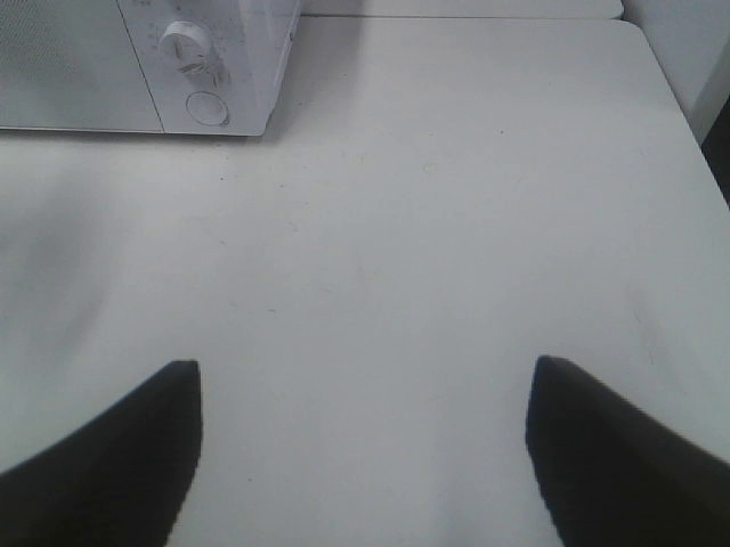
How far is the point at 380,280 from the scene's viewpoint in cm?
42.8

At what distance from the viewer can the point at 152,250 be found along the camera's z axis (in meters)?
0.454

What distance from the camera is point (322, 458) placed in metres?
0.344

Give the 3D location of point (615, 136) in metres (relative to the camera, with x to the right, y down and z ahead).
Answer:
(0.232, -0.107, 0.533)

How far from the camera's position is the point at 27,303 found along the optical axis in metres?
0.424

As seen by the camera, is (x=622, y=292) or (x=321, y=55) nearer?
(x=622, y=292)

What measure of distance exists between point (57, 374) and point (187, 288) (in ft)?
0.330

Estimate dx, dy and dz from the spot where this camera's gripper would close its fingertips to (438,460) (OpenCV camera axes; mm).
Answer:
(44, 94, 220)

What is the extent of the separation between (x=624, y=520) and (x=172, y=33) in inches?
17.36

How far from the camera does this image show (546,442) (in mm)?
111

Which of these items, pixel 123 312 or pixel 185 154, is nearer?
pixel 123 312

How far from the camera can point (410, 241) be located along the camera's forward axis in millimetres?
453

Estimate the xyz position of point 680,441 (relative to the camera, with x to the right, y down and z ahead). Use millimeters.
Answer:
(46, 28, 84)

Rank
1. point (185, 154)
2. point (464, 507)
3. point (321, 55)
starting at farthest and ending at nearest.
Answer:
point (321, 55)
point (185, 154)
point (464, 507)

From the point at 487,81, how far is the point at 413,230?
226 mm

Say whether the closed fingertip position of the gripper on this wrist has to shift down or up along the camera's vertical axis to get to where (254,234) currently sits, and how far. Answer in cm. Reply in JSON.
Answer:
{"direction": "up", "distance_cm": 4.5}

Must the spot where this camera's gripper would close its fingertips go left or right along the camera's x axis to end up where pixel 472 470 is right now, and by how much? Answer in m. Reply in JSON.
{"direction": "right", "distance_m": 0.063}

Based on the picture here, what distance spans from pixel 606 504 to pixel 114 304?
0.399m

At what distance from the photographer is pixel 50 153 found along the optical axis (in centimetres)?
53.3

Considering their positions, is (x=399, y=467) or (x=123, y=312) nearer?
(x=399, y=467)

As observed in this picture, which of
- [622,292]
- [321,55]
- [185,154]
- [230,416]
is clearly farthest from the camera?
[321,55]

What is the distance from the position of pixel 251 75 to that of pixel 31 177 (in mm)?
221

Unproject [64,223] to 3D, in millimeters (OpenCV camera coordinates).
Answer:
(-248, -22, 475)

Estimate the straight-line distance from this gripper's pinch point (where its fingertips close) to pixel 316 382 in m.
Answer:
0.264

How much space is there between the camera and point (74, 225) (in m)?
0.474

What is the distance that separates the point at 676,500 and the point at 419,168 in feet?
1.479

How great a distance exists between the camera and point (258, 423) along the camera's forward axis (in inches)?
14.17
